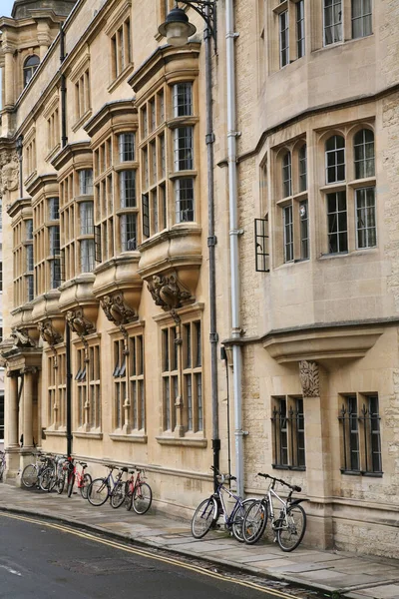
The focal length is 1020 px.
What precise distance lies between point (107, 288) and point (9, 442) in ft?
46.5

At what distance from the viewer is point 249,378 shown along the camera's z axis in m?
18.8

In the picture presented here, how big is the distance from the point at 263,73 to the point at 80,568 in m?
8.93

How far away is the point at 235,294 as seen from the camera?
18969 millimetres

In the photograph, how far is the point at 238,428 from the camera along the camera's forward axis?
741 inches

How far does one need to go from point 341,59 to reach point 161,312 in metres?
8.62

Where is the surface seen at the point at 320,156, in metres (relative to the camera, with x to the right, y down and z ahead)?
(1.92, -2.27, 16.19)

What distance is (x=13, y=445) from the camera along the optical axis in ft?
120

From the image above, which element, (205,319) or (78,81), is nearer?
(205,319)

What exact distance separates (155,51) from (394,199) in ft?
26.8

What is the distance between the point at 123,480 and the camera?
25.2m

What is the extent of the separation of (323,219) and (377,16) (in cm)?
318

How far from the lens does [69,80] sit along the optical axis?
101 feet

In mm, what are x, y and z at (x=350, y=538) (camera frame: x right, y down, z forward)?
(2340, 3699, 15805)

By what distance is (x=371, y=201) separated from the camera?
15.7 metres

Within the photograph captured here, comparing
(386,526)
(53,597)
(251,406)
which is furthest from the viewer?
(251,406)

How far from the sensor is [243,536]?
1731 cm

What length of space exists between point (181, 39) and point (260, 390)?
21.0 ft

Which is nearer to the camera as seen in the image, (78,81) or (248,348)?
(248,348)

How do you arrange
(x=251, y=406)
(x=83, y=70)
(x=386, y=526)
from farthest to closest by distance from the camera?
1. (x=83, y=70)
2. (x=251, y=406)
3. (x=386, y=526)

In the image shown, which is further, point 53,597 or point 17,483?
point 17,483

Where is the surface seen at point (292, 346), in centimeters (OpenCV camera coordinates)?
(152, 77, 1659)

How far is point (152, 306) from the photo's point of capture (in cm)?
2358
